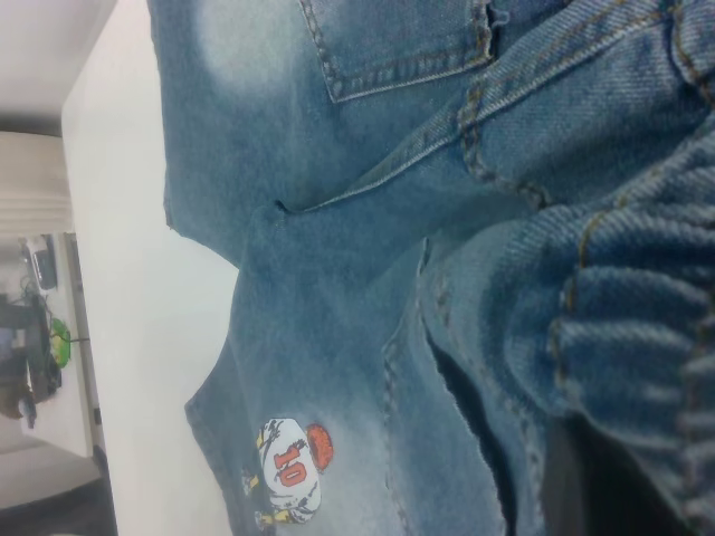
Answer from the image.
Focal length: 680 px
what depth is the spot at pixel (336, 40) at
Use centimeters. 34.2 centimeters
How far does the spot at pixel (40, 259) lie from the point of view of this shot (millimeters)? 1810 millimeters
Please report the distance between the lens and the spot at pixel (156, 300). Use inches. 26.3 inches
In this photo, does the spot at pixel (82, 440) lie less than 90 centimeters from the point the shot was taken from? No
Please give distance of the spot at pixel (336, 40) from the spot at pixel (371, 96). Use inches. 1.6 inches
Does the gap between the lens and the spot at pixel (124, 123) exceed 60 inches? No
